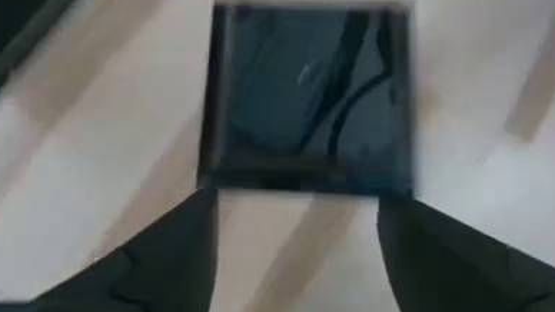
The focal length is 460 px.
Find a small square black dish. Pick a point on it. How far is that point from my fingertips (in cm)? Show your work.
Where the fingertips would meet: at (301, 207), depth ≈ 10.9 cm
Small square black dish: at (306, 132), depth ≈ 13.2 cm
Ahead = object depth - fingertip depth = 13.2 - 10.9 = 2.3 cm
Right of the fingertips ≈ 0.4 cm
Down from the fingertips ≈ -1.8 cm
Straight-line distance = √(ahead² + right² + down²) = √(2.3² + 0.4² + (-1.8)²) = 2.9 cm
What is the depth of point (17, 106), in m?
0.14
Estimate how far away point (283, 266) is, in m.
0.12
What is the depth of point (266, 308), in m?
0.12
